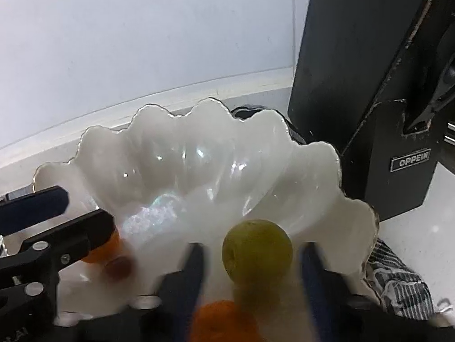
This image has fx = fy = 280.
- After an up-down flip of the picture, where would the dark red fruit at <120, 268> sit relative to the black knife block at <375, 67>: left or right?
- left
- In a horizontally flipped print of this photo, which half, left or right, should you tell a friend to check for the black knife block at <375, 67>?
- left
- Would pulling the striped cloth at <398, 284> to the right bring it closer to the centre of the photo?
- no
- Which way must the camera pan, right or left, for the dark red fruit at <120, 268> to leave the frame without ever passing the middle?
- right
